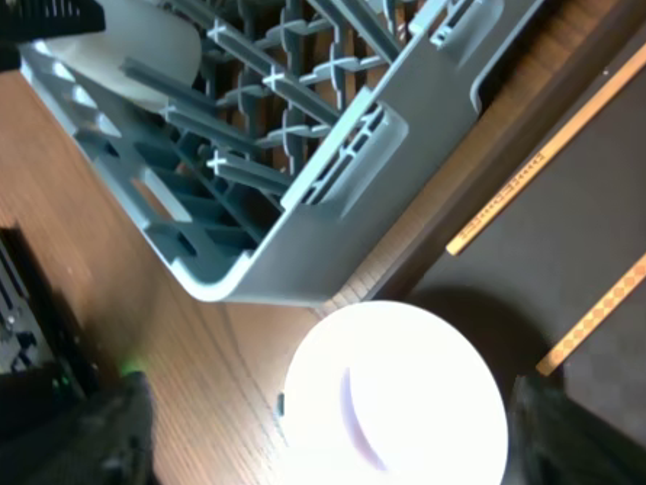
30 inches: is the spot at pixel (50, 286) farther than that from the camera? No
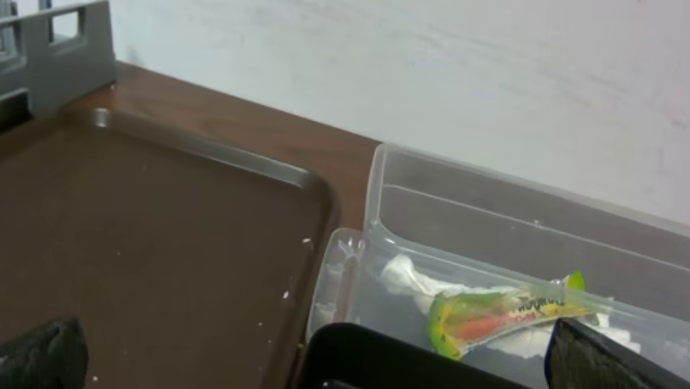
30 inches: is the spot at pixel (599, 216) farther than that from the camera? No
